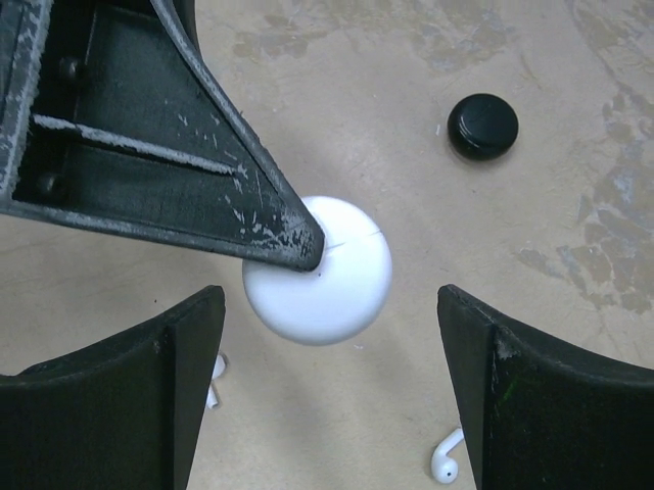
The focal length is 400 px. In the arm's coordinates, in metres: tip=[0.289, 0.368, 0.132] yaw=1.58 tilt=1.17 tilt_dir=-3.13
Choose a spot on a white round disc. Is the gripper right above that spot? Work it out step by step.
White round disc: pixel (321, 306)
Spot straight below the gripper: (330, 292)
Error right in the image ~ -0.003 m
Error up in the image ~ -0.009 m
Image right, in the arm's axes = (cos(yaw), sin(yaw)) = (cos(1.58), sin(1.58)) = (-0.009, 1.000)
Image up, in the arm's axes = (-sin(yaw), cos(yaw)) = (-1.000, -0.009)
Move = error right * image right + error up * image up = -0.003 * (-0.009, 1.000) + (-0.009) * (-1.000, -0.009) = (0.009, -0.003) m
New position = tip + move = (0.289, 0.368) + (0.009, -0.003) = (0.298, 0.365) m
Distance to move = sqrt(0.009**2 + (-0.003)**2) = 0.009 m
Lined up (within 0.02 m)? 0.009 < 0.02, so yes
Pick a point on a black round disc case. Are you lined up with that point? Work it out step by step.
Black round disc case: pixel (482, 123)
Spot straight below the gripper: (330, 292)
Error right in the image ~ 0.104 m
Error up in the image ~ 0.135 m
Image right, in the arm's axes = (cos(yaw), sin(yaw)) = (cos(1.58), sin(1.58)) = (-0.009, 1.000)
Image up, in the arm's axes = (-sin(yaw), cos(yaw)) = (-1.000, -0.009)
Move = error right * image right + error up * image up = 0.104 * (-0.009, 1.000) + 0.135 * (-1.000, -0.009) = (-0.136, 0.103) m
New position = tip + move = (0.289, 0.368) + (-0.136, 0.103) = (0.153, 0.471) m
Distance to move = sqrt((-0.136)**2 + 0.103**2) = 0.171 m
Lined up (within 0.02 m)? 0.171 >= 0.02, so no
